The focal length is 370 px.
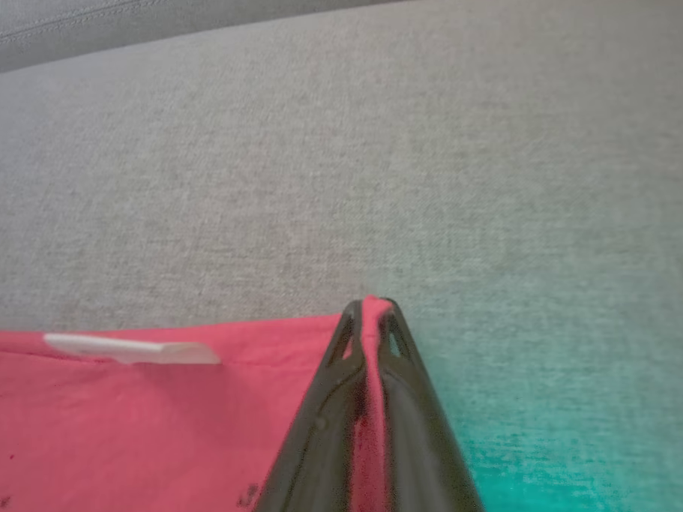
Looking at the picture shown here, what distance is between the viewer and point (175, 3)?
346mm

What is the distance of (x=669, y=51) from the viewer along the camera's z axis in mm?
148

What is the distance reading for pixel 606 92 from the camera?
0.457 ft

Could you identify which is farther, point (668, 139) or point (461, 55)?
point (461, 55)

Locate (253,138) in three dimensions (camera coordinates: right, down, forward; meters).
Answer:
(-0.036, -0.048, 0.158)

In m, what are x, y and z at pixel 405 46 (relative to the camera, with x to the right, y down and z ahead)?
(0.030, -0.099, 0.178)

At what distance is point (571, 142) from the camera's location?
5.07 inches

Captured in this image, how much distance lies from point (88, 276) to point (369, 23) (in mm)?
177

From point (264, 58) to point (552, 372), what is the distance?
0.627ft

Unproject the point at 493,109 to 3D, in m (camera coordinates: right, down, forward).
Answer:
(0.059, -0.057, 0.144)

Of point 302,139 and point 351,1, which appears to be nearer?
point 302,139

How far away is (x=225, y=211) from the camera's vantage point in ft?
0.458

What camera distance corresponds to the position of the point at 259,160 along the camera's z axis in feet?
0.493

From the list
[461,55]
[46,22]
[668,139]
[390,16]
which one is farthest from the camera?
[46,22]

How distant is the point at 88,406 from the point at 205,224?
68 millimetres

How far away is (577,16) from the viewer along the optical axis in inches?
6.77

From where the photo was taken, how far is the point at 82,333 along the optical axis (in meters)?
0.124

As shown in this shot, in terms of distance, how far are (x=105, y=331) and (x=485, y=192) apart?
0.438 feet

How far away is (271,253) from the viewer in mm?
126

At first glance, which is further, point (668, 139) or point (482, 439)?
point (668, 139)

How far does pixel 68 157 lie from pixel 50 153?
0.045 feet

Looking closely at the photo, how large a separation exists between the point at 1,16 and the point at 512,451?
22.09 inches

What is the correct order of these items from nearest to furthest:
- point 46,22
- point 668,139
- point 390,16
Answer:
point 668,139 → point 390,16 → point 46,22
